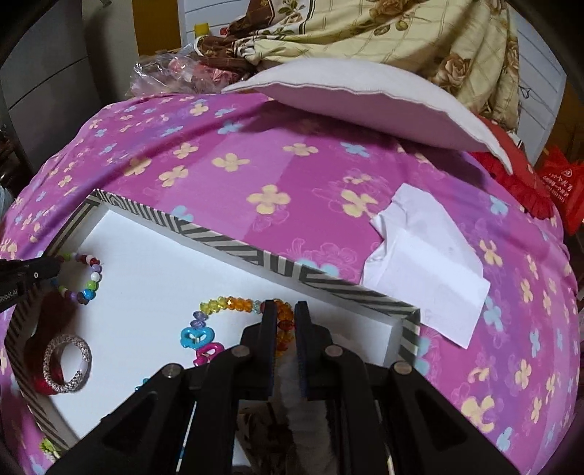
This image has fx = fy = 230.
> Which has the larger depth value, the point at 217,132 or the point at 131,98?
the point at 131,98
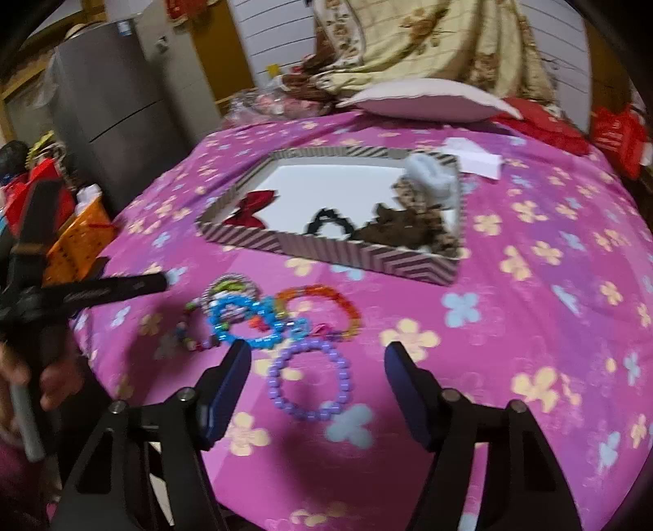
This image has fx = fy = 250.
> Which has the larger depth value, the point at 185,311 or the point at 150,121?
the point at 150,121
